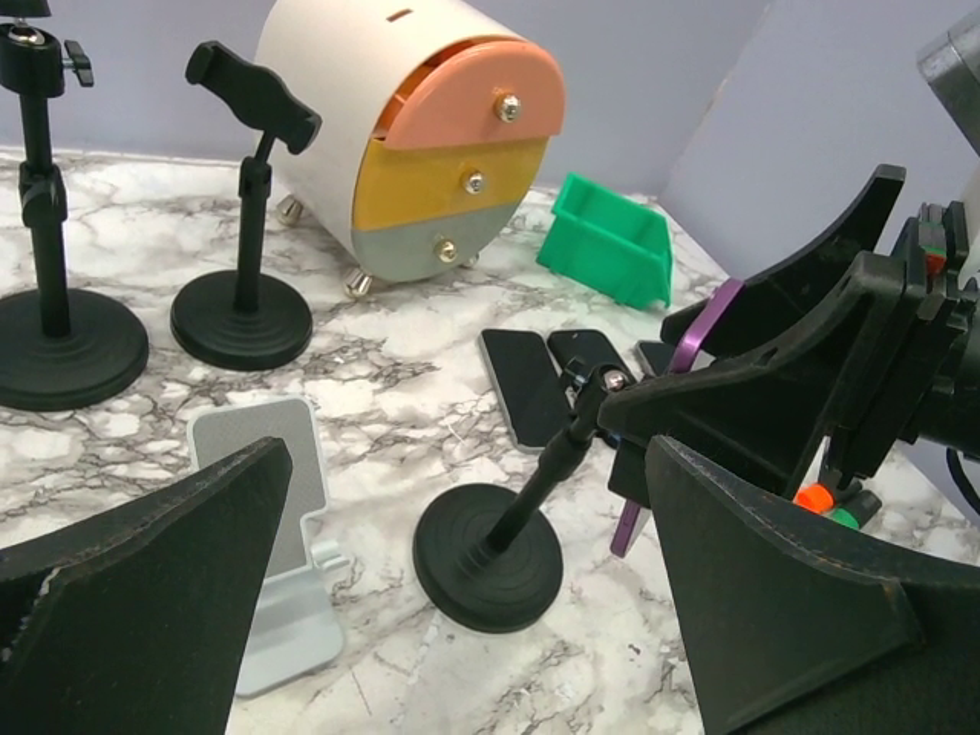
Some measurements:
**To place a caption next to the phone at (536, 406) outside the gap between the phone at (536, 406) and the gripper, should it sit to the right or left of the phone at (536, 406)?**
right

**From the camera's view, is it false that the phone at (536, 406) is to the left of the gripper?**
yes

